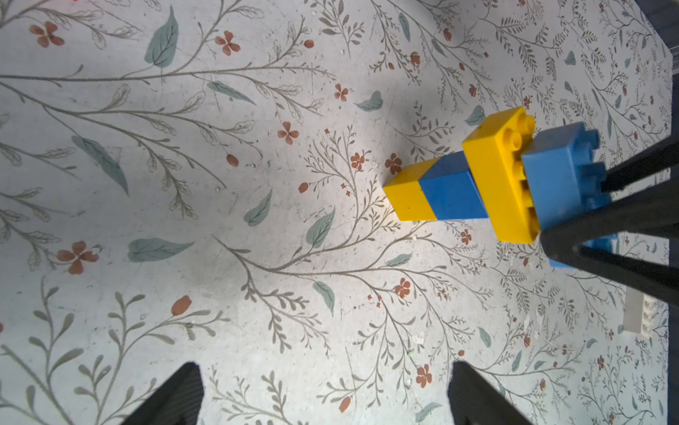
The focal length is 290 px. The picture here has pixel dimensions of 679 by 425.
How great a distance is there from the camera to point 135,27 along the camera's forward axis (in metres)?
0.152

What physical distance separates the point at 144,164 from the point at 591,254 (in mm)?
220

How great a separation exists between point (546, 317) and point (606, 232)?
28.8 cm

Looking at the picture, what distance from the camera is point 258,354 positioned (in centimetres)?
17.8

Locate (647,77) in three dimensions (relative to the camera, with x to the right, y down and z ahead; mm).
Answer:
(548, -227, 549)

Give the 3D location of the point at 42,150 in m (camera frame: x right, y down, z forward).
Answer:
(-0.144, -0.028, 0.130)

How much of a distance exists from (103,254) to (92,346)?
0.043m

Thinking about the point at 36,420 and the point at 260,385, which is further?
the point at 260,385

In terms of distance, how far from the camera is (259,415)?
0.177 m

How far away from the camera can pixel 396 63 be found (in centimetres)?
24.8

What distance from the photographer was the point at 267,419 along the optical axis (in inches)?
7.04

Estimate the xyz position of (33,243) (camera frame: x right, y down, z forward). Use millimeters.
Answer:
(-145, 14, 127)

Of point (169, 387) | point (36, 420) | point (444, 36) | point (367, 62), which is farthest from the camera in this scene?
point (444, 36)

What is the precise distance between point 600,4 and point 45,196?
0.697 meters

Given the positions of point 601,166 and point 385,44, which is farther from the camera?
point 385,44

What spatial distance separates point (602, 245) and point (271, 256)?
16.9 centimetres

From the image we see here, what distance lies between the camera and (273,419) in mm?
181

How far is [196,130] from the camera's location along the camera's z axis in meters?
0.165

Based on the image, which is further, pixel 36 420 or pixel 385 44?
pixel 385 44

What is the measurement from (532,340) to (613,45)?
0.464m

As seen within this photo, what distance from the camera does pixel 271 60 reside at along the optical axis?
0.191 meters

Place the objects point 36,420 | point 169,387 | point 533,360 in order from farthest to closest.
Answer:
1. point 533,360
2. point 36,420
3. point 169,387

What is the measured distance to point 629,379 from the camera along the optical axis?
0.453 metres
